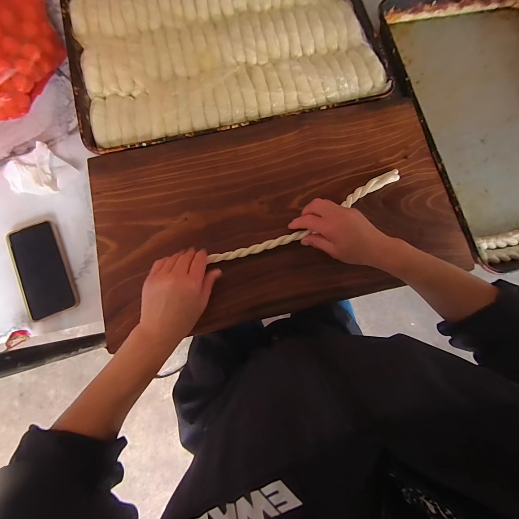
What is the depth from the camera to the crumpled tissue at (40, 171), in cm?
46.8
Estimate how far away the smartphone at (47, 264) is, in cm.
44.0
